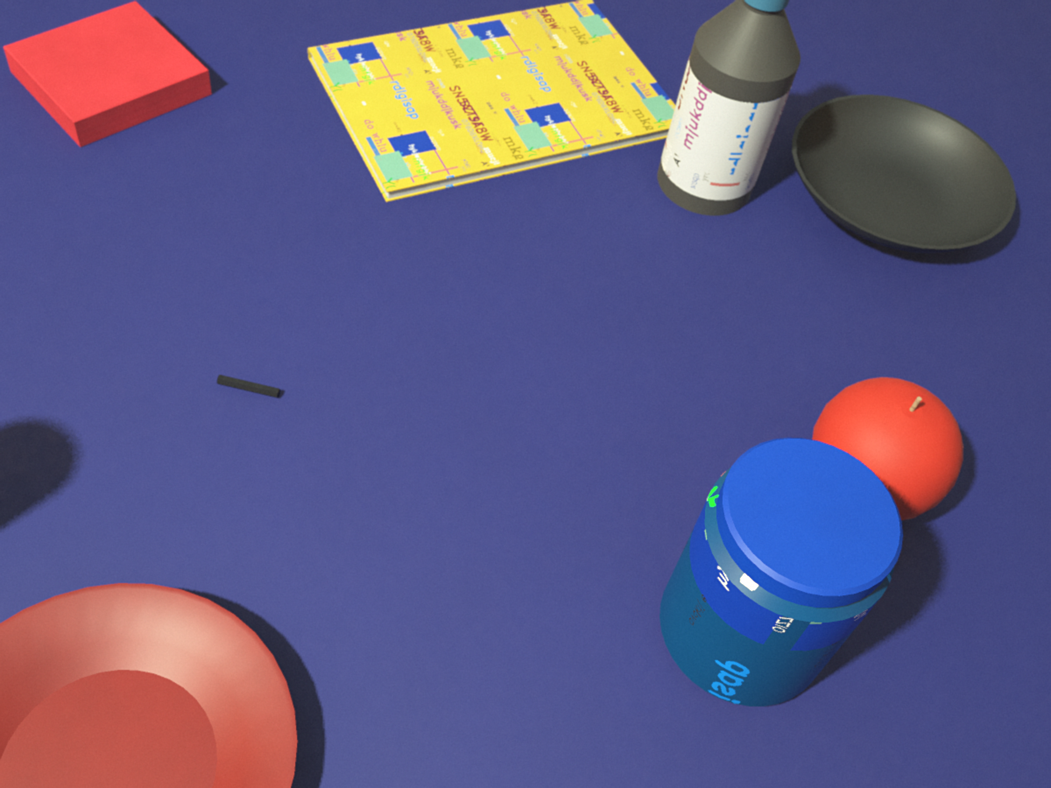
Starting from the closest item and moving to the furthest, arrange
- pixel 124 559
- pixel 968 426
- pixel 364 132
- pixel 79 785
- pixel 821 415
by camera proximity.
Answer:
pixel 79 785, pixel 124 559, pixel 821 415, pixel 968 426, pixel 364 132

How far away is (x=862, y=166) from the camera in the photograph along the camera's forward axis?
0.82 m

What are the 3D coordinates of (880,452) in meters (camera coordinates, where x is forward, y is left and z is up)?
(0.586, -0.188, -0.031)

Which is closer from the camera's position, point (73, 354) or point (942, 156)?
point (73, 354)

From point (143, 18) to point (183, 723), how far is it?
52.4cm

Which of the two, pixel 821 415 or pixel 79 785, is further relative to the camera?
pixel 821 415

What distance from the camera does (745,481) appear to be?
49.4 centimetres

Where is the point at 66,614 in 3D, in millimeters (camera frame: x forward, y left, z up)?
(528, 219, -105)

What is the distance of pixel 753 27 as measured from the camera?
0.68 metres

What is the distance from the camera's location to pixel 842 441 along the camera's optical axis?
0.60 metres

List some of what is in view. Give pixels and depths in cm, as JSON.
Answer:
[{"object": "jar", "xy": [779, 570], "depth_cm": 46.8}]

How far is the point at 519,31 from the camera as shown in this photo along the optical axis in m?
0.87

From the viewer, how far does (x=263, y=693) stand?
1.697 ft

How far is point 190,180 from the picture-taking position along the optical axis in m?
0.74

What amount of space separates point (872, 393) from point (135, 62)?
1.777 feet

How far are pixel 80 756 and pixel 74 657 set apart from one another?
0.155ft

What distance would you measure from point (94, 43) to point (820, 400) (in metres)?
0.55

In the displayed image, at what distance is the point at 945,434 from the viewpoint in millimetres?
592
